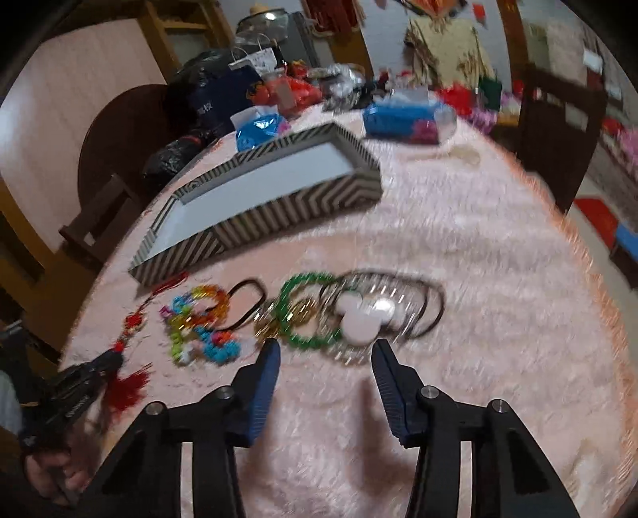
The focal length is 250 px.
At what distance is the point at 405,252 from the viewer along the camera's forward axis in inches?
7.64

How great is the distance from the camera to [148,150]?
102.8 cm

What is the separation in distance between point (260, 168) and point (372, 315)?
0.355 meters

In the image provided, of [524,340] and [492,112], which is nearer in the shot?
[524,340]

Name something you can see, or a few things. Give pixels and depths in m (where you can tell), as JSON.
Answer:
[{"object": "green bead bracelet", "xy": [307, 311]}, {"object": "white mouse-shaped clip", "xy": [359, 319], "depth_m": 0.168}]

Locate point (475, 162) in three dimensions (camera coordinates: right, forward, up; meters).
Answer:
(0.204, 0.251, 0.156)

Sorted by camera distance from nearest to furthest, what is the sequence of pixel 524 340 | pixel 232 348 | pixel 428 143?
1. pixel 524 340
2. pixel 232 348
3. pixel 428 143

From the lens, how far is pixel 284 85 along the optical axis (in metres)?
0.587

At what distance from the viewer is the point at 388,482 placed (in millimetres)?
96

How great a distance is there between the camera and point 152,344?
0.215m

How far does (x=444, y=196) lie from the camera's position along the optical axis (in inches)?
8.83

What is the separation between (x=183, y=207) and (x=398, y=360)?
46.6 cm

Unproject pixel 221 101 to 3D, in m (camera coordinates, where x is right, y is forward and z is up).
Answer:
(-0.393, 0.724, 0.709)

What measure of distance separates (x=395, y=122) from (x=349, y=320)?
0.334m

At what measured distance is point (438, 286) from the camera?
0.166 meters

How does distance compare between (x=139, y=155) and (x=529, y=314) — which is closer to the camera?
(x=529, y=314)

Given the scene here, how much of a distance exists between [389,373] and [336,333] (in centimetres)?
7.8

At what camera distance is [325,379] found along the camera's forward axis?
0.149 m
